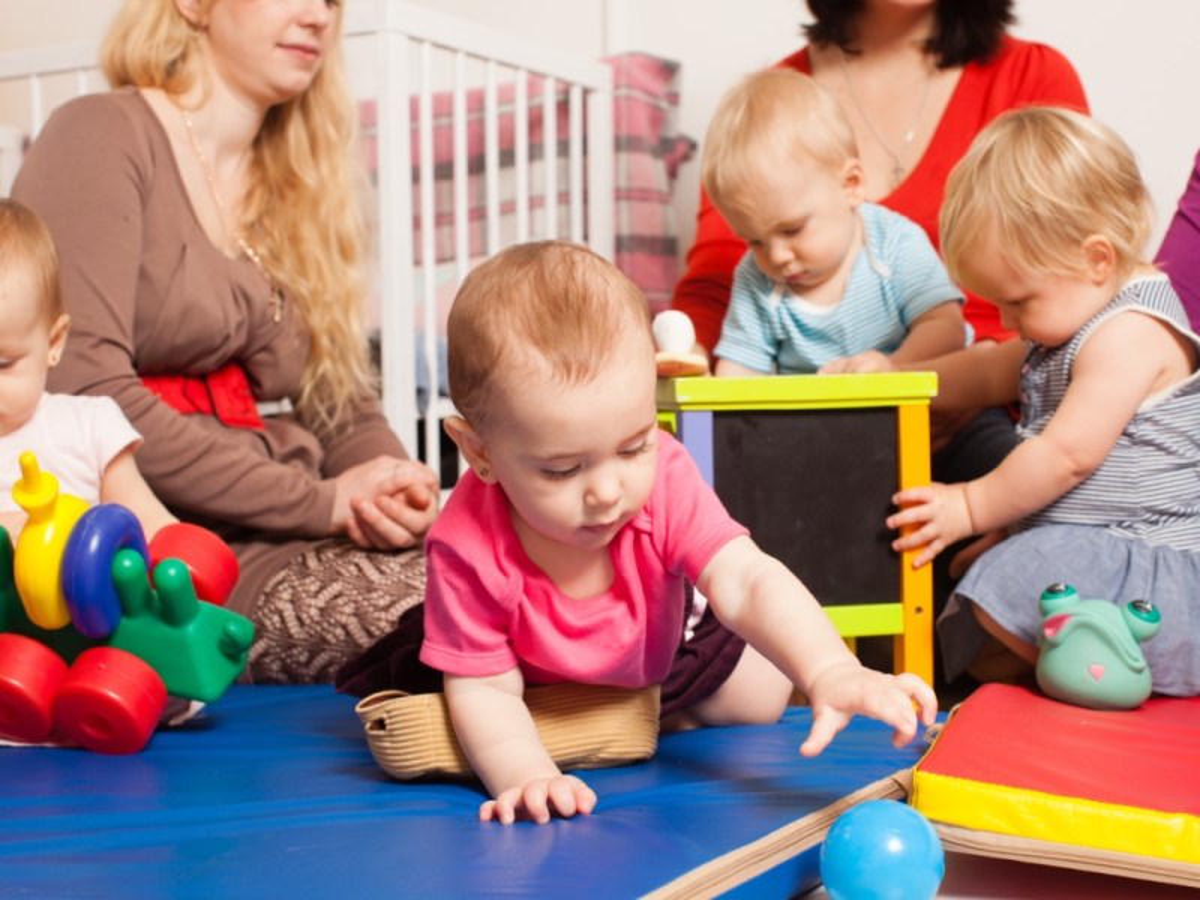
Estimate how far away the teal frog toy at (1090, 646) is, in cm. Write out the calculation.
Opposite edges: (1070, 585), (1071, 704)
Physical span ≈ 11.1 cm
Span in the image = √((1071 − 1070)² + (704 − 585)²) = 119 px
Focal length ≈ 1450 px
Distance = focal length × physical span / span in the image = 1450 × 11.1 / 119 = 135.3 cm
